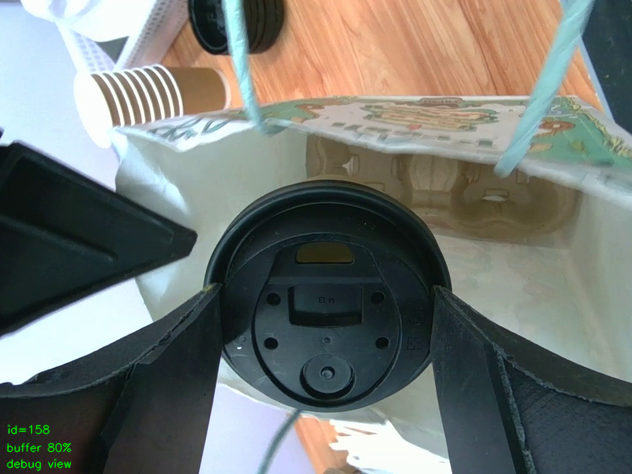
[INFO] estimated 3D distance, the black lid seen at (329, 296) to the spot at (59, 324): 682 mm
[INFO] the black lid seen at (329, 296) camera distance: 144 mm
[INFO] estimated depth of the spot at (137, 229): 177 mm
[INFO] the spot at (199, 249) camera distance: 200 mm
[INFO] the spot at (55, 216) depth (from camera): 156 mm
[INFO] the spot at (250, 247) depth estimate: 140 mm
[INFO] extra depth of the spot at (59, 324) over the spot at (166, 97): 129 mm
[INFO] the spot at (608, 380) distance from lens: 70 mm
